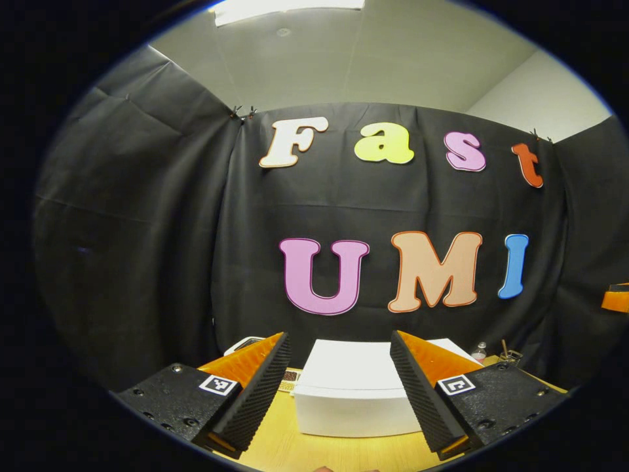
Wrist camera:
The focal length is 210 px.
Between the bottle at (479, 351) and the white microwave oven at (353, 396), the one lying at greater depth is the bottle.
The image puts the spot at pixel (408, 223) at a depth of 24.0 in.
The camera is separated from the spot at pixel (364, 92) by 51.4 in.
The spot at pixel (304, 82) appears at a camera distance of 42.7 in.
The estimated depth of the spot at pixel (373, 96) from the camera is 51.1 in.
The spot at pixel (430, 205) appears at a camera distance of 23.9 in.
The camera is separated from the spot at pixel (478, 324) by 20.6 in.
